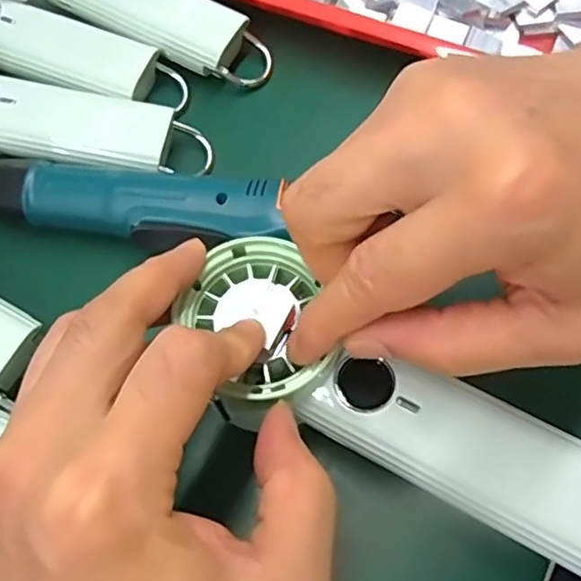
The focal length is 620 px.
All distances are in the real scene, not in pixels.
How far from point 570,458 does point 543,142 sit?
0.121 meters

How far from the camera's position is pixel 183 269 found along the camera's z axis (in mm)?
220

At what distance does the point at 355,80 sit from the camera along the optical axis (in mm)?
341

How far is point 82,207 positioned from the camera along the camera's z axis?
0.937 feet

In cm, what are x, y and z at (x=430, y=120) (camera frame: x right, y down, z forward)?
(3.8, -4.6, 16.7)

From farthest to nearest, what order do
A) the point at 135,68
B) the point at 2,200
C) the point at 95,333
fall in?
the point at 135,68 → the point at 2,200 → the point at 95,333

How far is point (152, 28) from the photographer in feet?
1.075

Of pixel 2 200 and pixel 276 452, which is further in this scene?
pixel 2 200

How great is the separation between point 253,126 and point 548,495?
225 millimetres

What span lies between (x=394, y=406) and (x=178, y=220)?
12.0 cm

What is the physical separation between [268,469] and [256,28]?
0.828ft

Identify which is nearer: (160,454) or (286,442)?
(160,454)

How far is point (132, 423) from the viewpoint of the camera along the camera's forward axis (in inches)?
6.02

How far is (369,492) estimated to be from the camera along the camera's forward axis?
0.856 ft

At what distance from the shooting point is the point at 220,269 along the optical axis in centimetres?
24.1

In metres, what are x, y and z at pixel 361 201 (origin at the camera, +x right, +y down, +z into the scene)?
(0.020, -0.026, 0.179)

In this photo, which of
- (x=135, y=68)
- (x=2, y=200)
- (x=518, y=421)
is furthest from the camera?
(x=135, y=68)

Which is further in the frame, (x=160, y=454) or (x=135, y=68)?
(x=135, y=68)

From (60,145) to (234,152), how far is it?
92mm

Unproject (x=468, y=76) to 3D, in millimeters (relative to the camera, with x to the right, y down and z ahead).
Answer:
(49, -60, 172)

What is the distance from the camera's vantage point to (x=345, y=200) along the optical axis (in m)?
0.179

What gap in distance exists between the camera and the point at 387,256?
0.178 metres

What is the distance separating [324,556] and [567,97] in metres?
0.142
